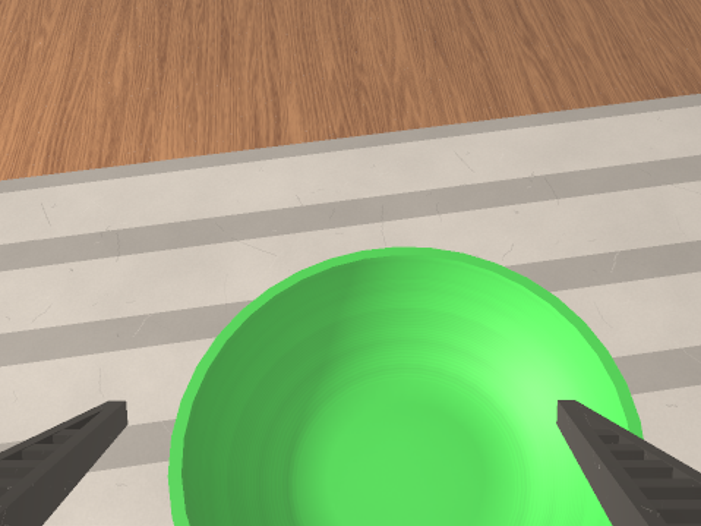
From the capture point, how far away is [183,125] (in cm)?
146.6

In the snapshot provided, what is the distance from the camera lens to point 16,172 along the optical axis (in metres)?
1.415

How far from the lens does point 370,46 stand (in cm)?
158.9

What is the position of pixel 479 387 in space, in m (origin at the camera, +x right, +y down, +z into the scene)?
(0.036, 0.035, 0.189)

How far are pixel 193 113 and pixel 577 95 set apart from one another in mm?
816

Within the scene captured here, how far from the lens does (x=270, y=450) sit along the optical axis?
180mm

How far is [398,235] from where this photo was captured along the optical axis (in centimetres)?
23.3

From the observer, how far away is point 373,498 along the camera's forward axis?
0.572 ft

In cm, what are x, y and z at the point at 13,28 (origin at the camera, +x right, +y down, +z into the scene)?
(-83.1, -57.8, 173.8)

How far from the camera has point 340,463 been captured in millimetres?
181

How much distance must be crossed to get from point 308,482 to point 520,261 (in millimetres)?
98

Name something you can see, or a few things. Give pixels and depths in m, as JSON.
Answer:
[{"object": "bowl", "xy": [394, 402], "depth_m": 0.191}]

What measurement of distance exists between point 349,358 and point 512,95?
135.3cm

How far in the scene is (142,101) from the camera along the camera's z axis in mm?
1525

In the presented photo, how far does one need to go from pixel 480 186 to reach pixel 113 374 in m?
0.137
